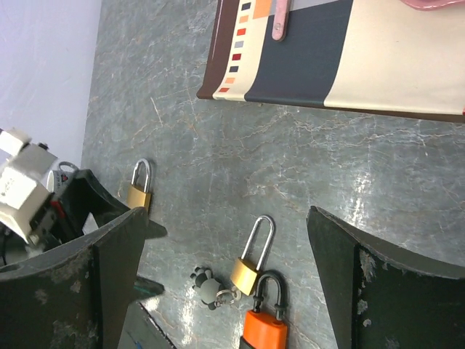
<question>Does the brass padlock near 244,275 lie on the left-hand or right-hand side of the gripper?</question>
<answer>right</answer>
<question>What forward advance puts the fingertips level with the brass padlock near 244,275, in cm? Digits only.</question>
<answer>2.7</answer>
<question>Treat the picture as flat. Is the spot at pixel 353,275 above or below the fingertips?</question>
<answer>below</answer>
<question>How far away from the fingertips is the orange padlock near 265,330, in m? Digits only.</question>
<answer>0.160</answer>
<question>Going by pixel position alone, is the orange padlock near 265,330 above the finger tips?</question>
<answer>no</answer>
